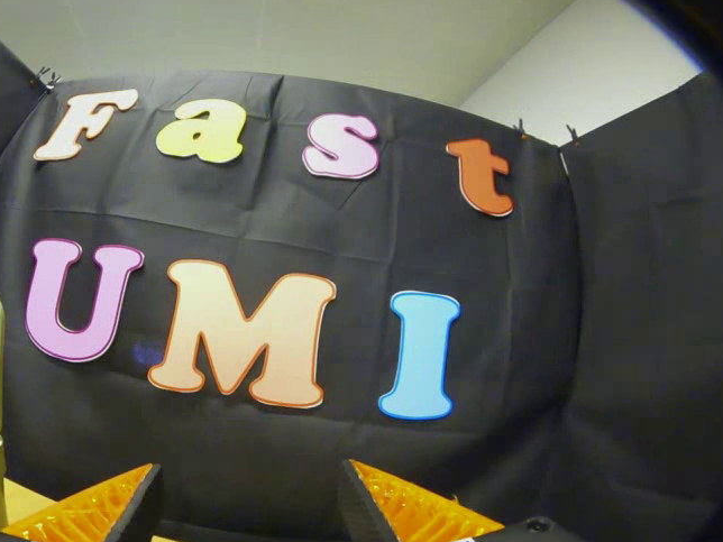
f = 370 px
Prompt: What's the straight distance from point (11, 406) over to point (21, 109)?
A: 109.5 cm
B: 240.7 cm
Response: A

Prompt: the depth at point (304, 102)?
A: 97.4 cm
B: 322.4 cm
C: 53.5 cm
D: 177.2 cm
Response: A

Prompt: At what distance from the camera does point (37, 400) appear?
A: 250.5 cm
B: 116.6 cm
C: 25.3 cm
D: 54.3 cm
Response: D

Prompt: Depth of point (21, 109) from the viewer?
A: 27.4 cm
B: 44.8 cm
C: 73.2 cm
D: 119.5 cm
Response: C

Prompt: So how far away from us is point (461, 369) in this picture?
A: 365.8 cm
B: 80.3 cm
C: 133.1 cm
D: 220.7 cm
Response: B

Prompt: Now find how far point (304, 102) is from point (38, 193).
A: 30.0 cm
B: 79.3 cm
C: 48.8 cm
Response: B

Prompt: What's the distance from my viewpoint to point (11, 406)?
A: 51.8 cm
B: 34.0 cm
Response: A

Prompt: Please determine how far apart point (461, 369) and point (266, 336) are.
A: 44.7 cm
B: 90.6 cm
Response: A

